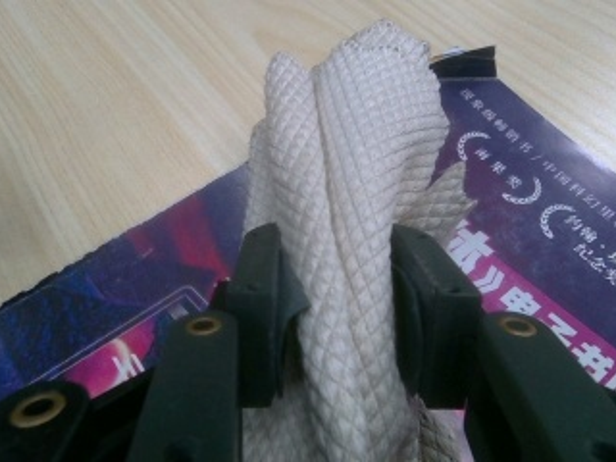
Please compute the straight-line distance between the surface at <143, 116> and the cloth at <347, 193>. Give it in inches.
4.0 inches

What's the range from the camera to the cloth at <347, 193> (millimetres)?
84 millimetres

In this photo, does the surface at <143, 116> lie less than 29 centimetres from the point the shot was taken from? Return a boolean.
True

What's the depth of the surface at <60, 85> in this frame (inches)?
6.2 inches

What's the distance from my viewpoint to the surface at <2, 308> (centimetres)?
11.3 centimetres

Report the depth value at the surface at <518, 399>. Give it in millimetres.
53 millimetres

